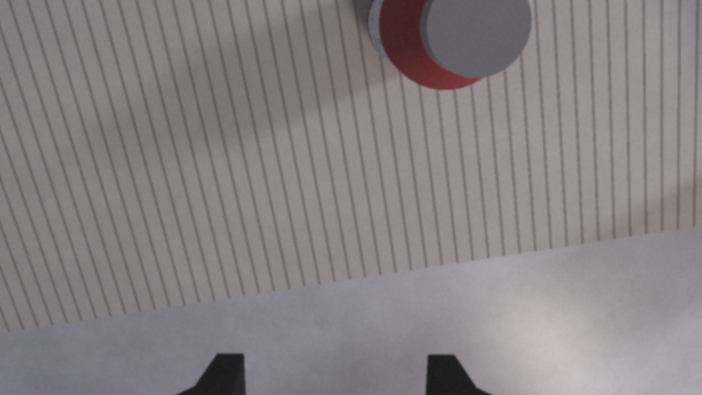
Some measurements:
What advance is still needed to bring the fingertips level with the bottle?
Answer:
5.9 cm.
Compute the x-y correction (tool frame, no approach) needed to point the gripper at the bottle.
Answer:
Right by 3.3 cm / up by 7.3 cm.
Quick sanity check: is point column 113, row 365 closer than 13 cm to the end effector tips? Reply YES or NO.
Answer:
NO.
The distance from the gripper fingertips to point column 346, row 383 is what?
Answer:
25.7 cm.
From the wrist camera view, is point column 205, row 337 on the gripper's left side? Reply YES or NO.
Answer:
YES.
